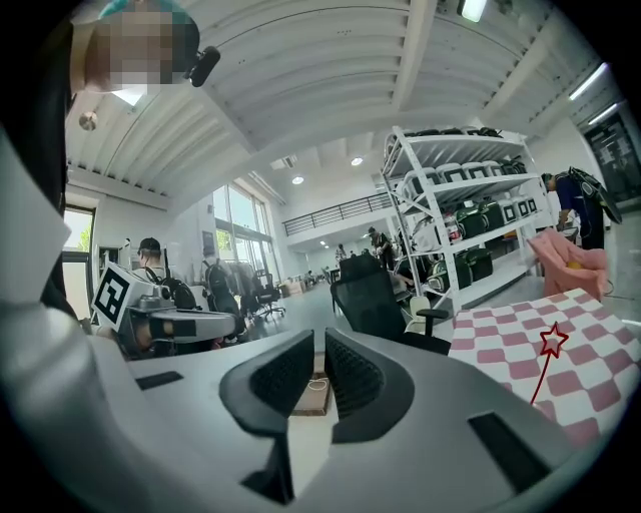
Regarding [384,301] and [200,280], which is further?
[200,280]

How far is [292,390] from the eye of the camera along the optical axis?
0.227 ft

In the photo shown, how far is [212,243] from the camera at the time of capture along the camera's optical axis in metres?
2.999

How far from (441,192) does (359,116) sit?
4.603 ft

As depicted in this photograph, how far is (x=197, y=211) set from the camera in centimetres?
271.6

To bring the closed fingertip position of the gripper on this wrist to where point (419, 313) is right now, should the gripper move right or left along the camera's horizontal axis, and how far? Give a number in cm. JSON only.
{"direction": "right", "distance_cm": 71.8}

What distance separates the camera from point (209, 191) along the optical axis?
76.94 inches

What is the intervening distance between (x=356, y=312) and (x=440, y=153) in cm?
165.5

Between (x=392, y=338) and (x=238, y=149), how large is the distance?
8.815 ft

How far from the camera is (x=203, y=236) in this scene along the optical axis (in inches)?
109.52

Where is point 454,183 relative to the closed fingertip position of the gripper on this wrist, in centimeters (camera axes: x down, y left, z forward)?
(-56.9, -97.1, 70.8)

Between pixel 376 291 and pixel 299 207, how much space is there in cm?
537.2

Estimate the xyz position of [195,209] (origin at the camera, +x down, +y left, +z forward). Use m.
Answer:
(-0.992, 2.695, 2.669)

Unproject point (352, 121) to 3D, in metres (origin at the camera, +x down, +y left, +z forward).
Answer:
(-1.609, -0.384, 1.447)

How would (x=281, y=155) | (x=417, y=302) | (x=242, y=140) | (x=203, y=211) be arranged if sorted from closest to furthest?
1. (x=417, y=302)
2. (x=242, y=140)
3. (x=281, y=155)
4. (x=203, y=211)

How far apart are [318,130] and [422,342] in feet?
7.585

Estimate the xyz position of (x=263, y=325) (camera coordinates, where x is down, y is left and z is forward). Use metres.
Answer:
(1.493, 1.204, 2.971)

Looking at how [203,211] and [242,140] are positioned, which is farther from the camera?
[203,211]

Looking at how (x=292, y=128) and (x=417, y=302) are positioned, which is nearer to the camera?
(x=417, y=302)

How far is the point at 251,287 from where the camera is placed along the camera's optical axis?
3.567 metres

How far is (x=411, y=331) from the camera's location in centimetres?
122.7

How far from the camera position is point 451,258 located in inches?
31.89

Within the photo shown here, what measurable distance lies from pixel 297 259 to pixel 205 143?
468.8 cm

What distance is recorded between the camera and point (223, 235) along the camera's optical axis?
3.893 metres

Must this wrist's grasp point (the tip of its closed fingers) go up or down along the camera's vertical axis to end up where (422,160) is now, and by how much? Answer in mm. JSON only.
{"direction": "up", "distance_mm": 988}

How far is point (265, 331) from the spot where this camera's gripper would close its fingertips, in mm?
3133

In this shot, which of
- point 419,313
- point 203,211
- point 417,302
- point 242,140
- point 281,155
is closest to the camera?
point 419,313
